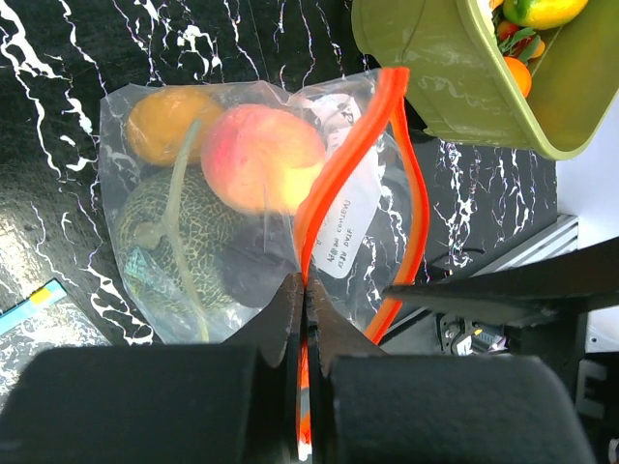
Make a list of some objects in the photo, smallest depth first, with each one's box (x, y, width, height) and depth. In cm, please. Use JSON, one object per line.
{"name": "pink peach", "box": [201, 104, 125, 110], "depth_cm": 22.6}
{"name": "blue yellow box cutter", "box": [0, 279, 67, 56], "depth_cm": 32.1}
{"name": "green plastic bin", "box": [352, 0, 267, 160], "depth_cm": 36.4}
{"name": "orange fruit", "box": [504, 57, 28, 41], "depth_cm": 43.6}

